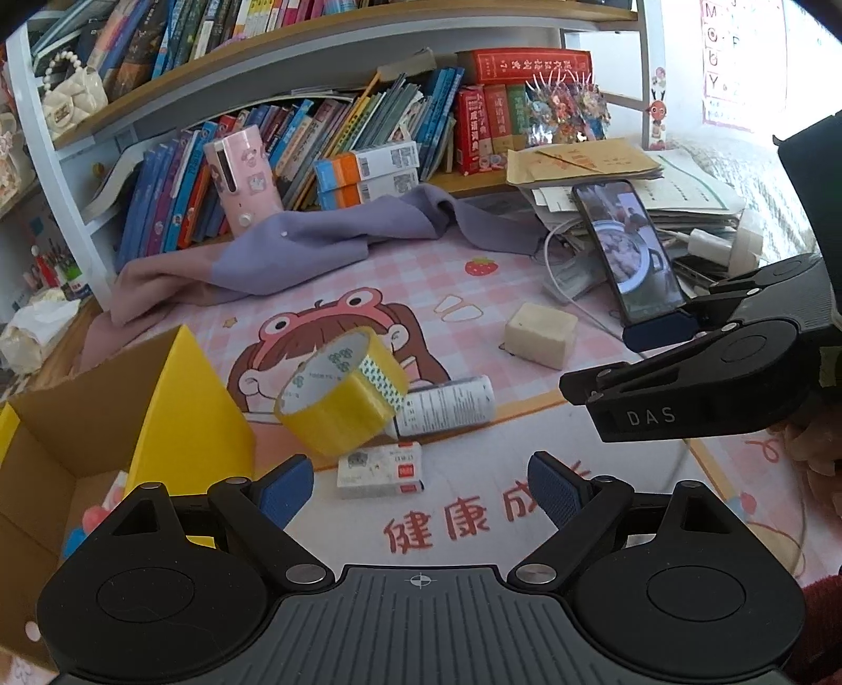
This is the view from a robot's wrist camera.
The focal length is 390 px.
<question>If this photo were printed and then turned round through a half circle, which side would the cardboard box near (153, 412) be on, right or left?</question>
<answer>right</answer>
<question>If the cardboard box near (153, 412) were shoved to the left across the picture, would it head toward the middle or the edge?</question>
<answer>the edge</answer>
